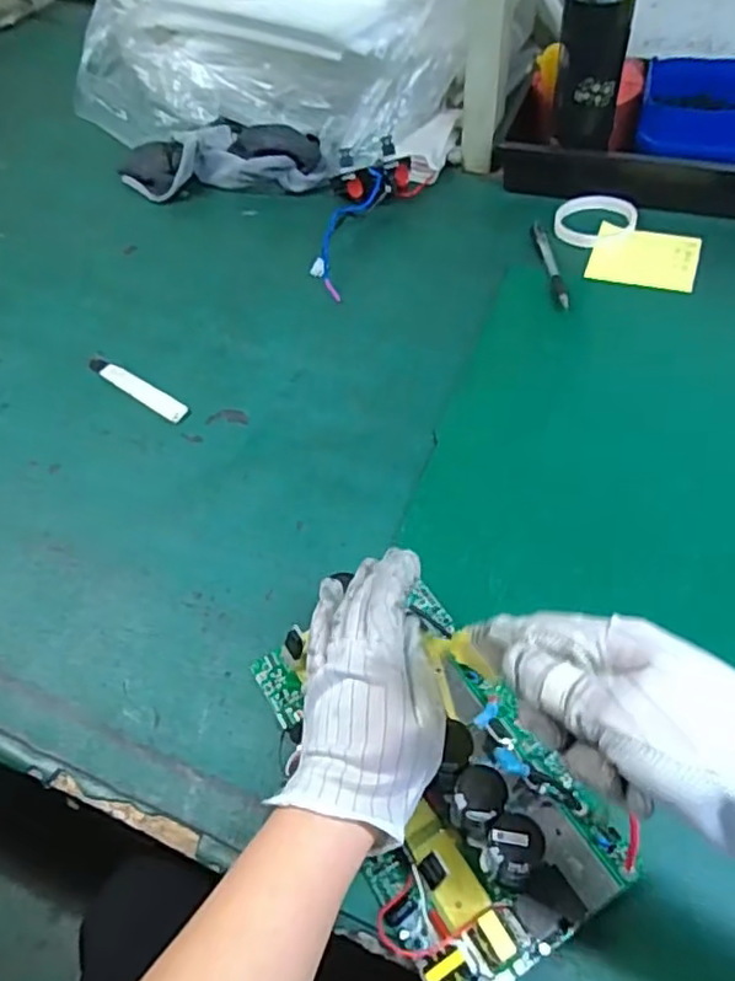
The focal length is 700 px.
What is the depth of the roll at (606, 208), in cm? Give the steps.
Edge pixels: (553, 222), (637, 222)
Actual size ≈ 9.4 cm
Size in the image = 637 - 553 = 84 px
Distance from the camera = focal length * actual size / size in the image = 700 * 9.4 / 84 = 78.3 cm
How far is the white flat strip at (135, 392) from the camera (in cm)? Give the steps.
Edge pixels: (91, 359), (185, 418)
Actual size ≈ 10.8 cm
Size in the image = sqrt((185 - 91)^2 + (418 - 359)^2) = 111 px
Distance from the camera = focal length * actual size / size in the image = 700 * 10.8 / 111 = 68.1 cm
